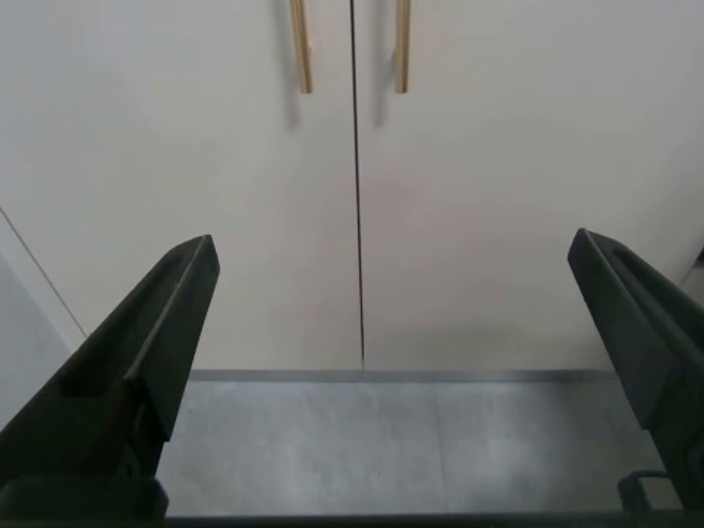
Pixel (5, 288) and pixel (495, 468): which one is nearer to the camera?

pixel (5, 288)

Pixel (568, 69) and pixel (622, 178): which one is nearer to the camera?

pixel (568, 69)

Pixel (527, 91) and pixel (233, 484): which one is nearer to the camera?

pixel (527, 91)

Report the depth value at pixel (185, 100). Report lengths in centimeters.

42 cm

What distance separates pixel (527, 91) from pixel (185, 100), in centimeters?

30 cm

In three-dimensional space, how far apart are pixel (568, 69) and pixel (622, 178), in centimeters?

14 cm

